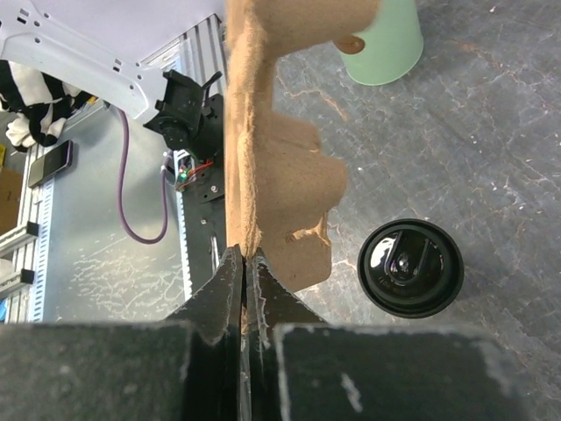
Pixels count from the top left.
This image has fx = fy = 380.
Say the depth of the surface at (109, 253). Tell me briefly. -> It's roughly 65.3 centimeters from the lens.
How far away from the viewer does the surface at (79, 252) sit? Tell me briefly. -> That's 69.2 centimeters.
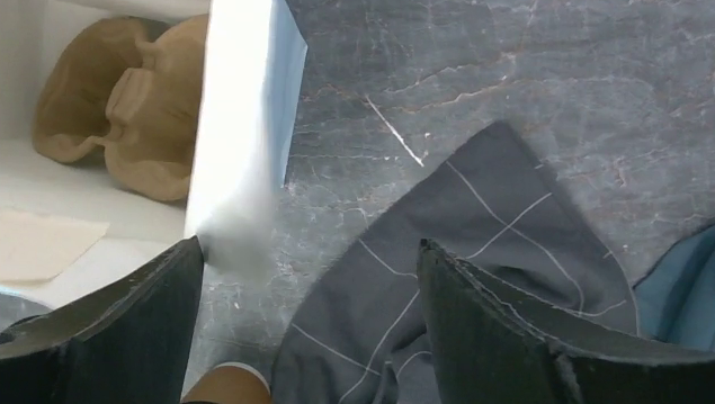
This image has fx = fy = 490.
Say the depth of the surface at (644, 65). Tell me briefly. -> It's roughly 36.8 centimeters from the lens.
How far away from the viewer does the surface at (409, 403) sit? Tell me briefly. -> That's 34.2 centimeters.
